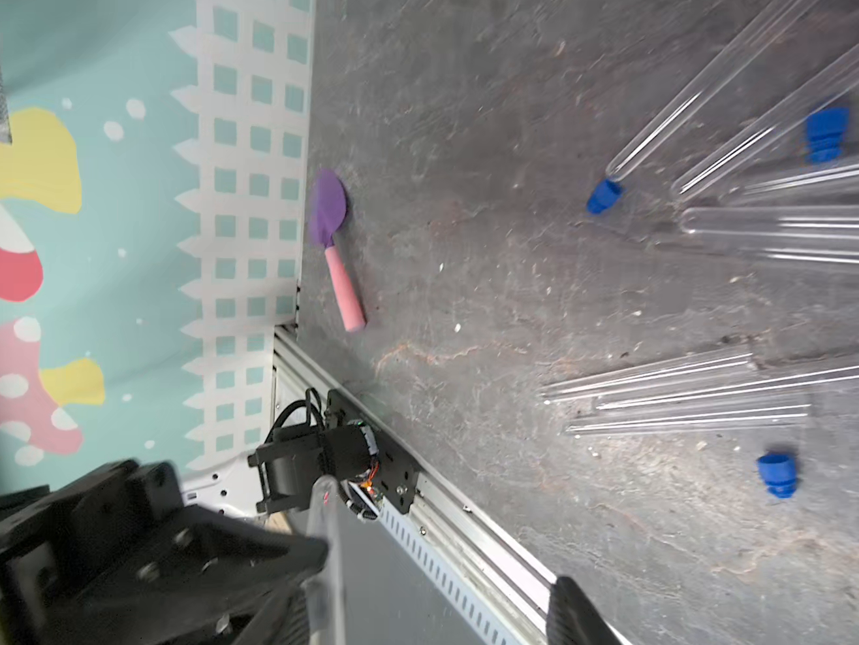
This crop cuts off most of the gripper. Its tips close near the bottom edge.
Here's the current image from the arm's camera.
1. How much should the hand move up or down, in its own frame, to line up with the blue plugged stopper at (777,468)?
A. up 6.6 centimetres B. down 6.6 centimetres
B.
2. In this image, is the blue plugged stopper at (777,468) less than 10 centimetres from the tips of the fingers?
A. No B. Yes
A.
